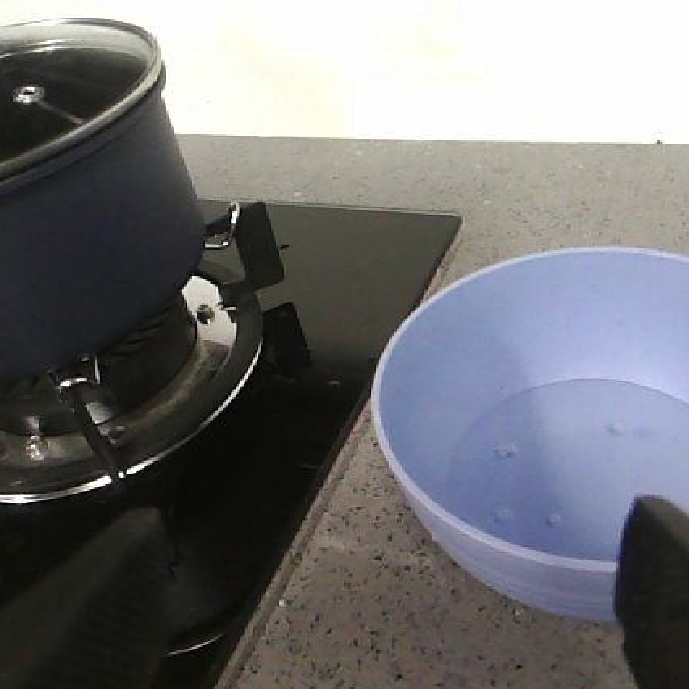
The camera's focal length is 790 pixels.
Which side of the bowl at pixel [572, 384] do I nudge, right or left, so it ends up farther from the middle of the image?
a) right
b) left
b)
Is a small rightward camera yaw a good way to centre the bowl at pixel [572, 384]?
a) no
b) yes
b)
